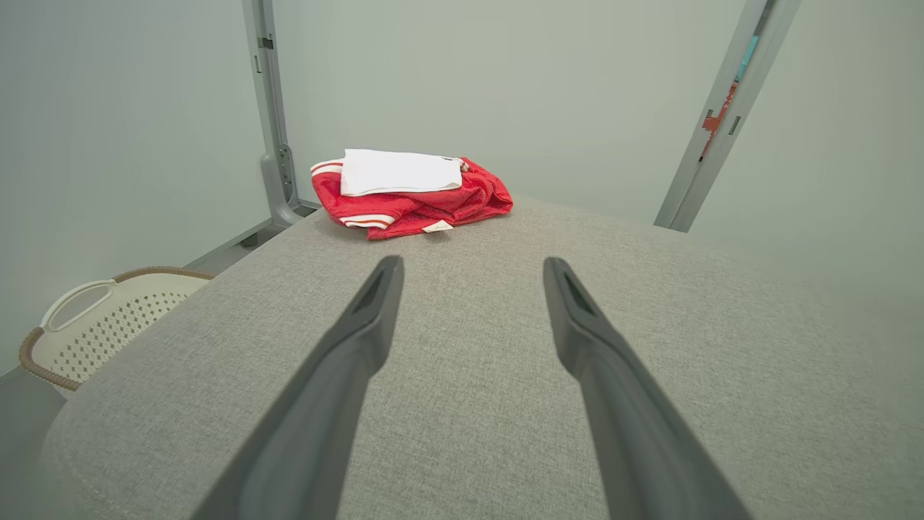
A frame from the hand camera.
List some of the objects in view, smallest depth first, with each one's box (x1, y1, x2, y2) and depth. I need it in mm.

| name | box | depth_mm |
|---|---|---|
| white folded cloth | [341, 149, 467, 196] | 392 |
| red jacket | [311, 157, 513, 240] | 400 |
| beige laundry basket | [19, 266, 214, 390] | 560 |

